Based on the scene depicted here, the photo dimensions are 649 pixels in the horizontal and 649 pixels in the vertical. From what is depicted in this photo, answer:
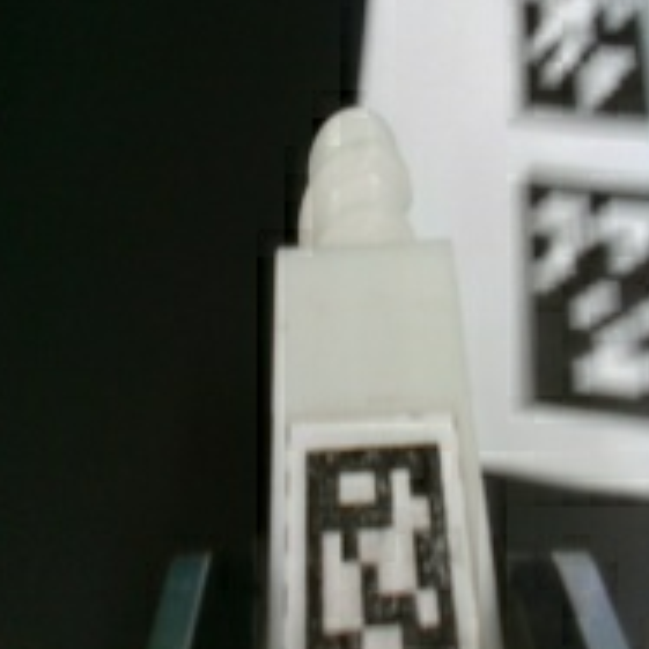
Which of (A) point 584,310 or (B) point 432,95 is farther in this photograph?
(B) point 432,95

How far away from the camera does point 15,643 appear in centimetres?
12.3

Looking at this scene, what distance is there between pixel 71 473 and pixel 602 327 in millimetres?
136

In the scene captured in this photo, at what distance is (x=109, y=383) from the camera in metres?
0.143

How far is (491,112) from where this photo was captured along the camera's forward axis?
0.169 metres

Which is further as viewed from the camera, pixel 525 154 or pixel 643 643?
pixel 525 154

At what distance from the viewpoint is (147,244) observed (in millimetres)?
157

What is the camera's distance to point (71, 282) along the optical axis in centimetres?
15.3

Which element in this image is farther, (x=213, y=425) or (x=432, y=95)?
(x=432, y=95)

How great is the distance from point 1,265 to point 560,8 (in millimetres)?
181

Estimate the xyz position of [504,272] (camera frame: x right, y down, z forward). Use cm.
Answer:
(5.0, -0.8, 14.9)

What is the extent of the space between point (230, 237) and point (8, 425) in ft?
0.200

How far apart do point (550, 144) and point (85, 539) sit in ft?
0.464

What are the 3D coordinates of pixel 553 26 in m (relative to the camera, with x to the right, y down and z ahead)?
(0.077, -0.057, 0.182)

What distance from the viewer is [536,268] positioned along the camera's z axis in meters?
0.149

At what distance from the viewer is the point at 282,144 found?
0.551 feet

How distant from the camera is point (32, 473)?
136 millimetres
